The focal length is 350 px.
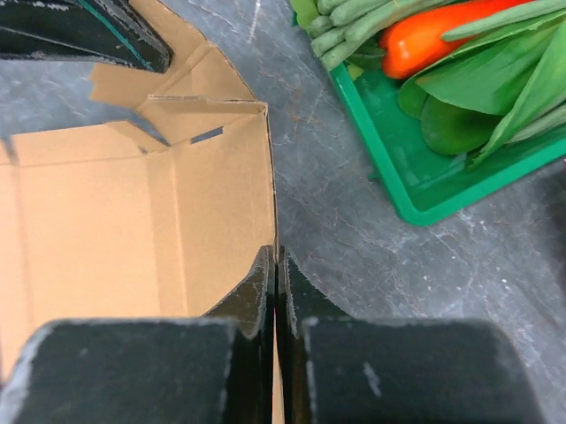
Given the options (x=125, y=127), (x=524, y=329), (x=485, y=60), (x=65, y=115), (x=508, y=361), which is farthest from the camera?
(x=524, y=329)

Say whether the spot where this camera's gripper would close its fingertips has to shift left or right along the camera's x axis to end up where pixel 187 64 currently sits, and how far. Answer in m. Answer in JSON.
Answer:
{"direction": "left", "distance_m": 0.039}

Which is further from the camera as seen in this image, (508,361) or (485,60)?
(485,60)

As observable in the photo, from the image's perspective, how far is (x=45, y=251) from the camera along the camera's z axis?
0.935 ft

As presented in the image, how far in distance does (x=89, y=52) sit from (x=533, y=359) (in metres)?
0.429

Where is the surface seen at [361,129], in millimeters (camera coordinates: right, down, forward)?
(59, -61, 254)

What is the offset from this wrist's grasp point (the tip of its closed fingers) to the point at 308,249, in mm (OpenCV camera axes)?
(27, 16, 169)

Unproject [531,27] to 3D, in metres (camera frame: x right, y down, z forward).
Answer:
(0.175, -0.129, 0.239)

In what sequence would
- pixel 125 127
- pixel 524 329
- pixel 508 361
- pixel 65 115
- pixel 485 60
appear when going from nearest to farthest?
1. pixel 508 361
2. pixel 485 60
3. pixel 125 127
4. pixel 65 115
5. pixel 524 329

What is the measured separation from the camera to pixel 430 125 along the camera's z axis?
11.97 inches

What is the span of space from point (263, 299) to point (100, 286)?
0.244 metres

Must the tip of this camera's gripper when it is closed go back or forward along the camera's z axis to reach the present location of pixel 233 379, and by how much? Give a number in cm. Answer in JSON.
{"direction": "back", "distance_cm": 11.0}

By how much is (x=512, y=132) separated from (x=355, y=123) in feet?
0.395

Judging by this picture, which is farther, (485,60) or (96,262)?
(96,262)

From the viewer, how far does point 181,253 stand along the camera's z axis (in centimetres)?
26.8

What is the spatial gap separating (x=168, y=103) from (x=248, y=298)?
118 millimetres

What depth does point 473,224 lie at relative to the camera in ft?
1.062

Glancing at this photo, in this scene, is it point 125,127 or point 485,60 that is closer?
point 485,60

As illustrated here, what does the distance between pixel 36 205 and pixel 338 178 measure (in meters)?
0.261

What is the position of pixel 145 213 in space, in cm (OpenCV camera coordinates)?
(-11.3, 0.1, 28.6)

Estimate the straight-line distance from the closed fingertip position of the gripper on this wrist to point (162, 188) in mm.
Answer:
166

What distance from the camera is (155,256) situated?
0.284 m

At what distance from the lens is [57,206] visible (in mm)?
288

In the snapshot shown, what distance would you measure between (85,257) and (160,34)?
8.45 inches

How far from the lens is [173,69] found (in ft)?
0.514

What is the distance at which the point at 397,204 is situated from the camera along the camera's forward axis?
258 millimetres

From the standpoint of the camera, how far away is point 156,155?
286 millimetres
